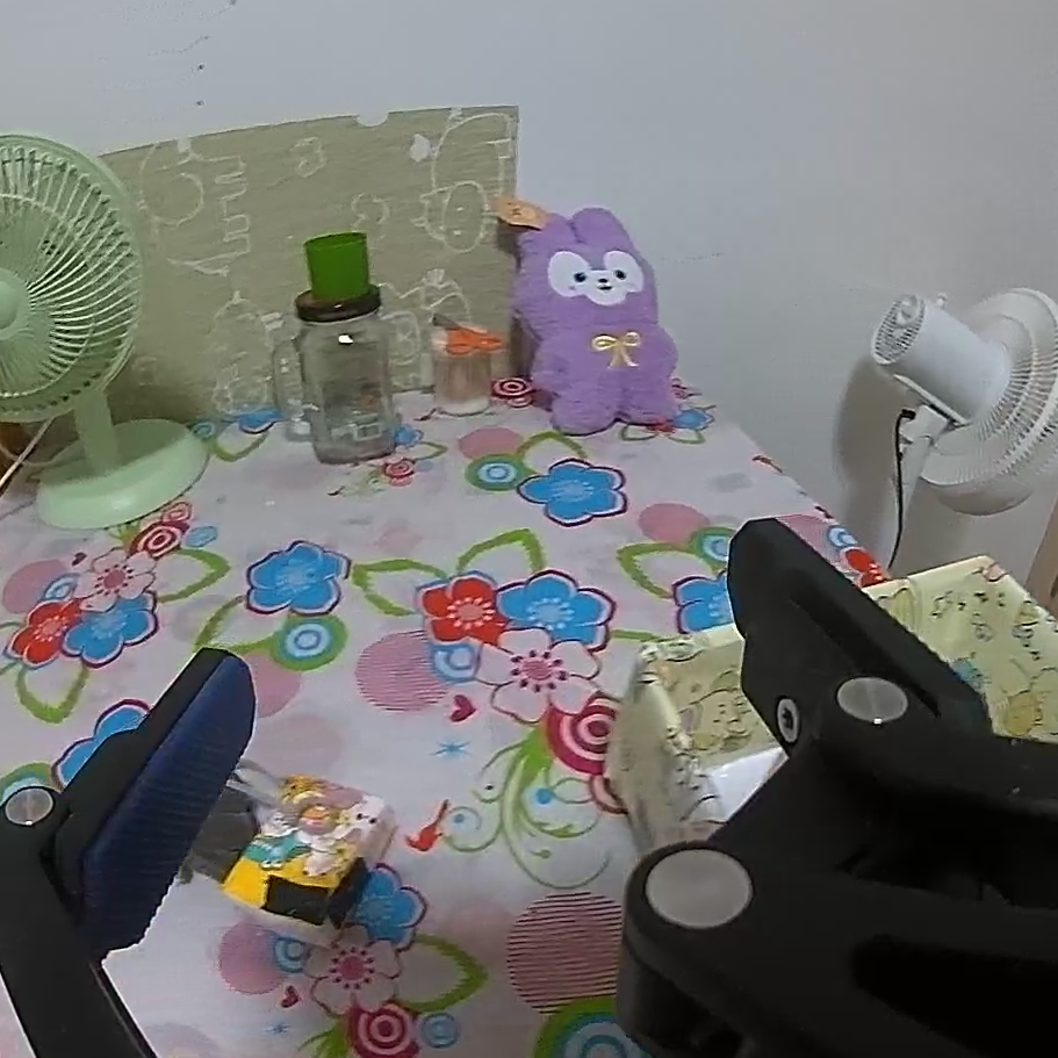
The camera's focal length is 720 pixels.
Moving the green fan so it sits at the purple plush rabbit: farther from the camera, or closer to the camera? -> Farther.
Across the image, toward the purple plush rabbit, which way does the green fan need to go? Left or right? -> Right.
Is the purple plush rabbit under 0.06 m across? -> No.
